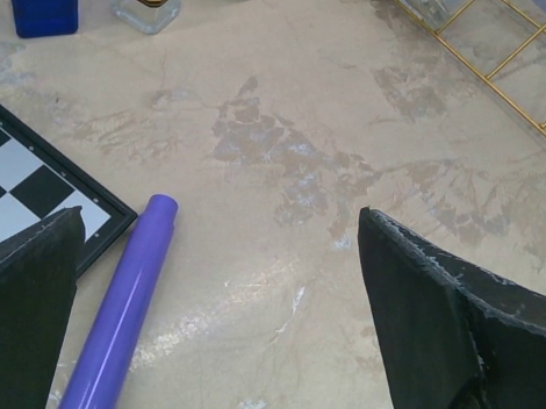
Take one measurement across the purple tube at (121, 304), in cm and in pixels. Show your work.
True size: about 3.0 cm
Edge pixels: (104, 298), (144, 314)
Apparent size = sqrt((144 - 104)^2 + (314 - 298)^2) = 43 px
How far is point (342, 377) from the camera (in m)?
0.382
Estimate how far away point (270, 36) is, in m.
0.582
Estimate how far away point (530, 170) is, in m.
0.563
